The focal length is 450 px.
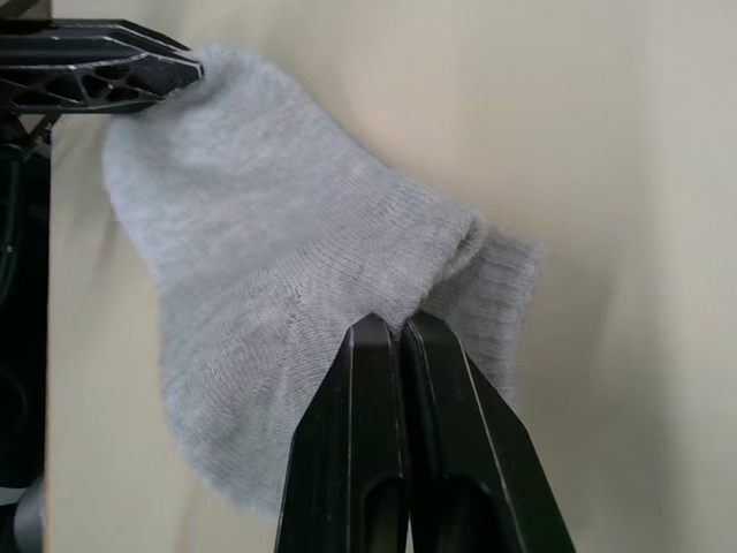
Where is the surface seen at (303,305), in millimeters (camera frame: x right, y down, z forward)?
(-16, 8, 109)

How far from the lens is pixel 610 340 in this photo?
0.10 meters

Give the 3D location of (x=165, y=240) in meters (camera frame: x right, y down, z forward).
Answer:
(-0.067, -0.011, 0.148)

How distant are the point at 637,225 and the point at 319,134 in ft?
0.30

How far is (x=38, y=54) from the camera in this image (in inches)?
5.89

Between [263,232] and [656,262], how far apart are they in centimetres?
10.1

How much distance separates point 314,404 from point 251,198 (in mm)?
89

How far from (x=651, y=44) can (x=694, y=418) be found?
9.5cm

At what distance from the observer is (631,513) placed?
0.09 m

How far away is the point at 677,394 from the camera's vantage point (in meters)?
0.10

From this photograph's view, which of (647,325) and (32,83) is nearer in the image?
(647,325)

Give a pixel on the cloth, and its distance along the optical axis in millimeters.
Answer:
(266, 265), 121 millimeters

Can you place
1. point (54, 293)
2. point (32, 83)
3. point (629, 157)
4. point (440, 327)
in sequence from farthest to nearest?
point (54, 293), point (32, 83), point (629, 157), point (440, 327)

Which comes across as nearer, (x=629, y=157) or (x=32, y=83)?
(x=629, y=157)

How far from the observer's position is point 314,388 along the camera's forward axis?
101 millimetres

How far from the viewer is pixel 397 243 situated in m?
0.10

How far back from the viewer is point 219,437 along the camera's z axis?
10.8 cm

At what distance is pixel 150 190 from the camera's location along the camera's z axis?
0.519 feet
